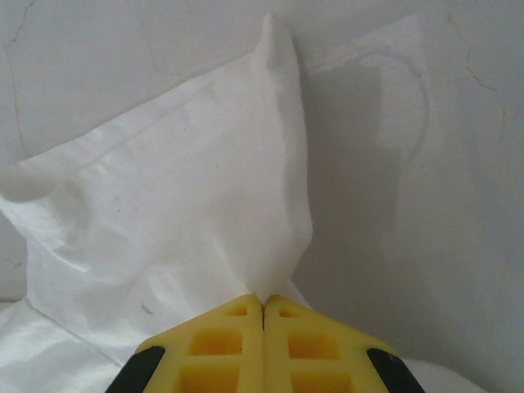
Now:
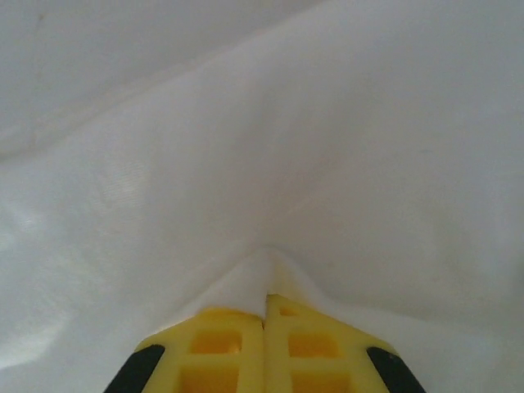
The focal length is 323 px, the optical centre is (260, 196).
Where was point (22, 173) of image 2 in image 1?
out of view
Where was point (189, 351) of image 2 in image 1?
on the gripper
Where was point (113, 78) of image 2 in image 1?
out of view
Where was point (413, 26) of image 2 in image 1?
out of view
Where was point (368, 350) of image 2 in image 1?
on the gripper
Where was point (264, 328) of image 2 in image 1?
on the gripper
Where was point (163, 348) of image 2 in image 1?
on the gripper
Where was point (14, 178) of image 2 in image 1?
out of view
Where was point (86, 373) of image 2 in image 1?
out of view
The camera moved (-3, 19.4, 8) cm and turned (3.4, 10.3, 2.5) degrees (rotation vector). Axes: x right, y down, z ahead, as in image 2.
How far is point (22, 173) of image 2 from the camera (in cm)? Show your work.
Same point in image 1: out of view, so can't triangulate
Estimated depth ≈ 11.2 cm
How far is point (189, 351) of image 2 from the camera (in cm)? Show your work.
Same point in image 1: it moves with the camera, so can't triangulate
Estimated depth ≈ 6.4 cm
